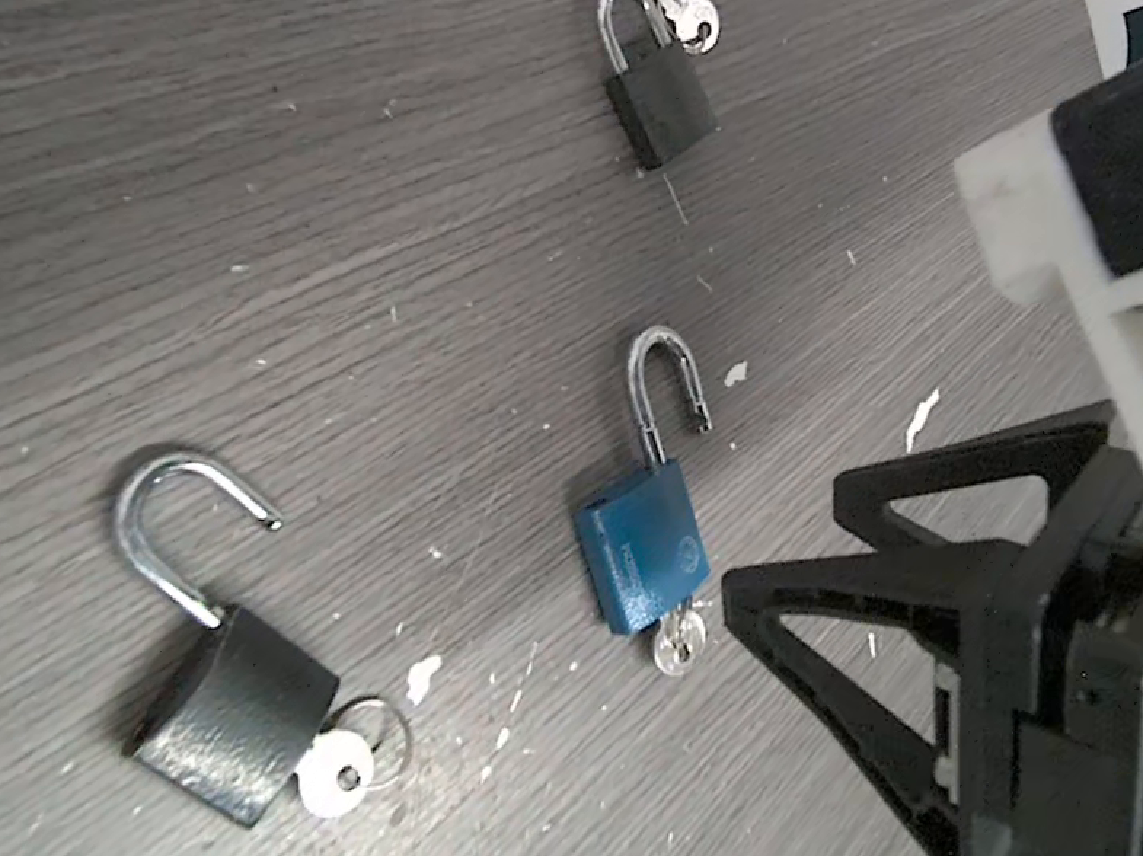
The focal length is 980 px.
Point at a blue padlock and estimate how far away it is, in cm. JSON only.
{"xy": [639, 537], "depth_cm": 27.2}
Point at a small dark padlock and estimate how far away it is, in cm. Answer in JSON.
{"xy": [232, 725], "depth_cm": 19.2}
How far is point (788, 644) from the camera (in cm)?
23.0
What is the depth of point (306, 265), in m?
0.225
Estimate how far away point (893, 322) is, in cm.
39.8
